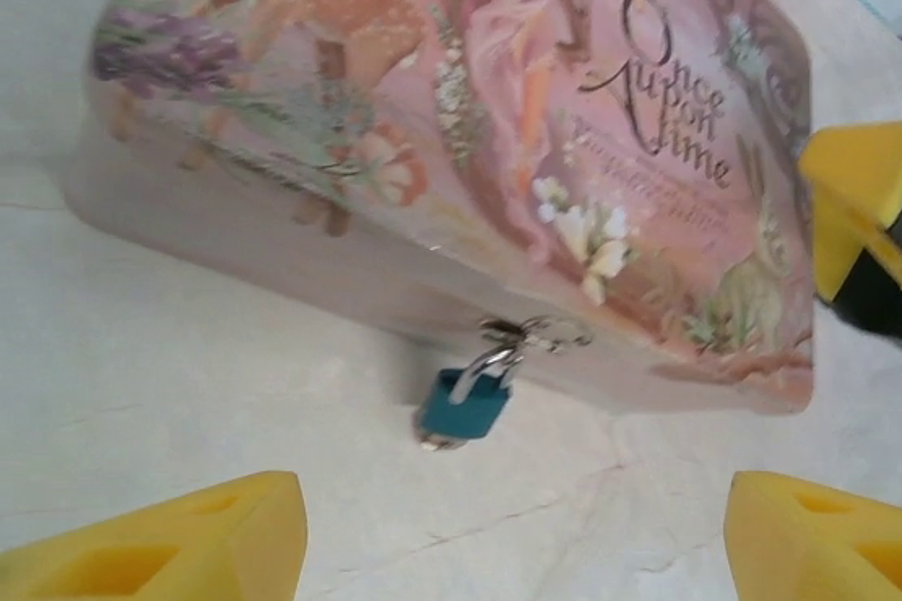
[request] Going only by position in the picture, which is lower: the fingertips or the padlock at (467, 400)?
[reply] the fingertips
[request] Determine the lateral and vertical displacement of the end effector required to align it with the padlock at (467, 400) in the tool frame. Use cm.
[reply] left by 1.4, then down by 5.6
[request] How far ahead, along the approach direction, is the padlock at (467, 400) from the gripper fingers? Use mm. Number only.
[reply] 96
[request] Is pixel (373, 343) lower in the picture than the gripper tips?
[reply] no
